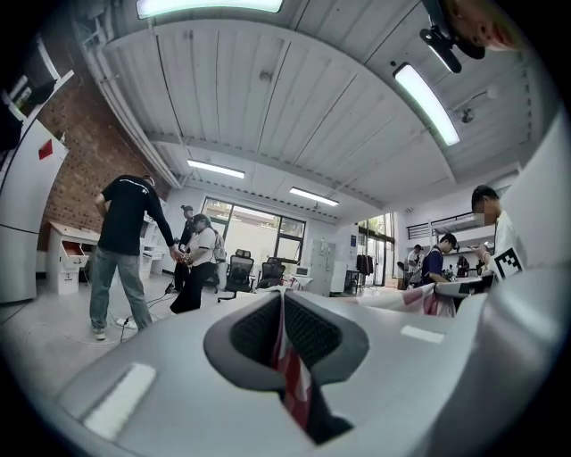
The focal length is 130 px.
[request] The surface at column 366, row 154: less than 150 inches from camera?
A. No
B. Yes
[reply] B.
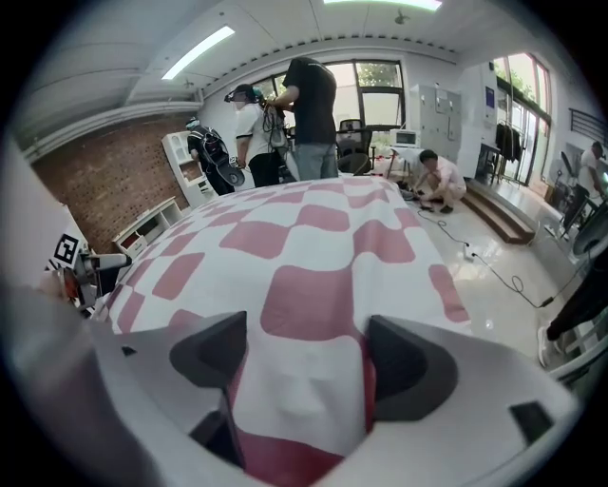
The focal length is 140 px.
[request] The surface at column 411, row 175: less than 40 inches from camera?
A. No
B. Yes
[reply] A.
